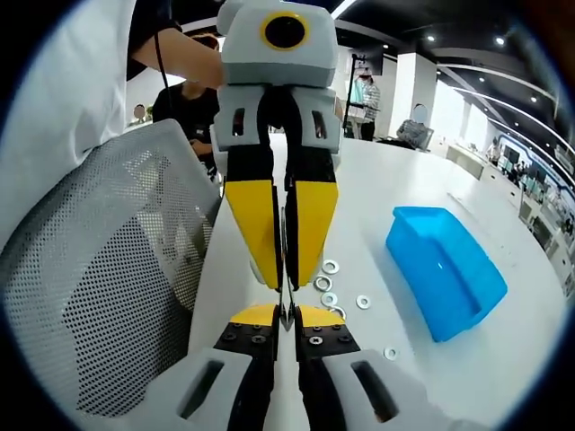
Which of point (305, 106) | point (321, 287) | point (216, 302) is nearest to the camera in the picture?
point (305, 106)

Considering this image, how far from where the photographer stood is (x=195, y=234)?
0.230 m

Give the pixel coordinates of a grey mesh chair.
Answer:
(117, 269)

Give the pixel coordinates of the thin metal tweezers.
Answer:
[286, 269]

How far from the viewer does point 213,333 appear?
130 mm

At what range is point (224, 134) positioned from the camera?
0.293 feet

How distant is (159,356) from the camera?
0.337 feet

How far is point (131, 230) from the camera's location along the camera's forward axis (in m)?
0.148

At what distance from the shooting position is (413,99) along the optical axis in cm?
276.5

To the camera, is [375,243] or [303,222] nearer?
[303,222]

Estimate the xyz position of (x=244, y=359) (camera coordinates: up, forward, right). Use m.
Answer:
(-0.049, 0.052, -0.015)

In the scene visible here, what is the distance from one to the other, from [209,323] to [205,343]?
0.020 metres

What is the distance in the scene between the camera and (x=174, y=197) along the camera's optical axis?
21.7 cm

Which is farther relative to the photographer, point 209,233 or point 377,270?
point 209,233

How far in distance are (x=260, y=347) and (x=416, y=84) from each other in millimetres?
4686

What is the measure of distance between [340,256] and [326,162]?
14.6cm

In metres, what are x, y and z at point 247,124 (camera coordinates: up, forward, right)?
(0.052, 0.093, -0.022)

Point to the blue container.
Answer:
[445, 269]

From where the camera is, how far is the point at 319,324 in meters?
0.085

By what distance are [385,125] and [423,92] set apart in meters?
1.325
